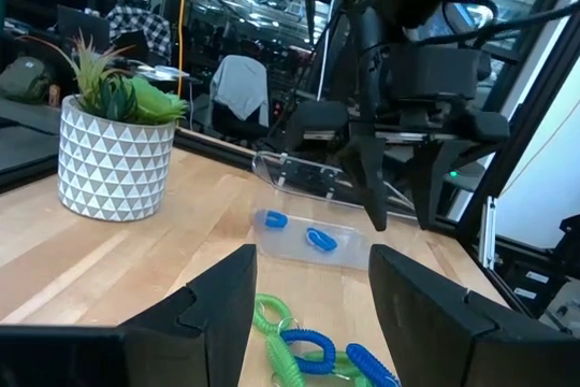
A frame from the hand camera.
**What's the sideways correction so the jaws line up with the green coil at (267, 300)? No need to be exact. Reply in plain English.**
2 cm to the left.

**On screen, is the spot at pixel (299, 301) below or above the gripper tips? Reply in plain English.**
The spot at pixel (299, 301) appears below the gripper tips in the camera image.

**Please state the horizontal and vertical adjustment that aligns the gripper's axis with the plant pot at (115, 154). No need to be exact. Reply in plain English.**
It's 19 cm to the left and 3 cm down.

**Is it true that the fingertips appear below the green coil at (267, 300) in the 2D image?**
No.

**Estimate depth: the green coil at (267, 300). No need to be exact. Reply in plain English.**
Roughly 37 cm from the viewpoint.

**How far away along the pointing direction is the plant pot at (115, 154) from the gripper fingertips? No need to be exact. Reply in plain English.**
29 cm forward.

